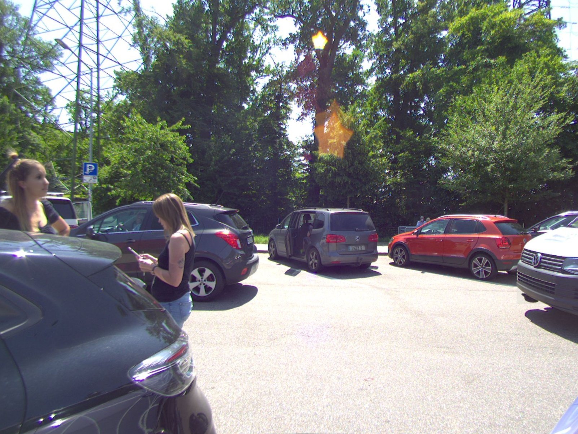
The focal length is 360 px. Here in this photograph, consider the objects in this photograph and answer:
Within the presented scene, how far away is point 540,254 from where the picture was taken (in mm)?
4860

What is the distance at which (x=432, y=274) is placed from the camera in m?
8.61

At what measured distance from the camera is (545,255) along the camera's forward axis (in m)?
4.87

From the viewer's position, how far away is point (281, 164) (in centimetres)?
2716

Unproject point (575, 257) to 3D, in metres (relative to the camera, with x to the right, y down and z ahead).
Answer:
(3.56, 0.48, 4.30)

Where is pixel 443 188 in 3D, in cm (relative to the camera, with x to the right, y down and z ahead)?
(1039, -182, 2364)

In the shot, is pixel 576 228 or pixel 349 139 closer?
pixel 576 228

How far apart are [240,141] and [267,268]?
2241cm

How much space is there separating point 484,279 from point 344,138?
39.4 feet

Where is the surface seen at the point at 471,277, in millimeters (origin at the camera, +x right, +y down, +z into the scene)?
(4255, 1367, 8154)

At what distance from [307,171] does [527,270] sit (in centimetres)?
2089

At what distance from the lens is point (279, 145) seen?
86.0 feet

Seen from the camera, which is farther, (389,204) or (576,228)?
(389,204)

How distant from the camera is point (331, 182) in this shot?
62.4ft

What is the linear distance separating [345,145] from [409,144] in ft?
32.7

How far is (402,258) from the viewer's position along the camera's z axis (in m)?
10.2

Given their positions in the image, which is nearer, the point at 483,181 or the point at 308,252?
the point at 308,252

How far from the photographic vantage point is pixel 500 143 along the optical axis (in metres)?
15.2

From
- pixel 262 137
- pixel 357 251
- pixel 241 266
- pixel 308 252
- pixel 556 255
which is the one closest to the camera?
pixel 556 255

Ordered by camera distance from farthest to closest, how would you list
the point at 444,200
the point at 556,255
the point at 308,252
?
the point at 444,200 → the point at 308,252 → the point at 556,255

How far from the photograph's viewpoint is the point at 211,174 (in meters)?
26.5

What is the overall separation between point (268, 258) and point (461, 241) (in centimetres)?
589

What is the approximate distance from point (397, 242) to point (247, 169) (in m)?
18.4
